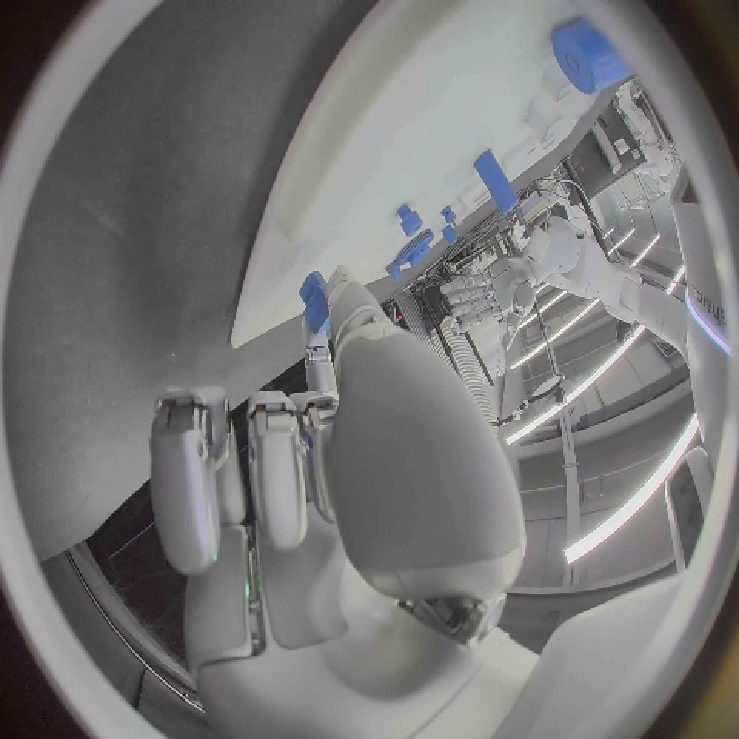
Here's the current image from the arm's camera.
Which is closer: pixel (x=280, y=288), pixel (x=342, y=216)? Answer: pixel (x=342, y=216)
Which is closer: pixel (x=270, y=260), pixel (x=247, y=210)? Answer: pixel (x=247, y=210)
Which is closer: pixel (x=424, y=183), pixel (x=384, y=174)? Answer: pixel (x=384, y=174)
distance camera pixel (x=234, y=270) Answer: 0.097 m
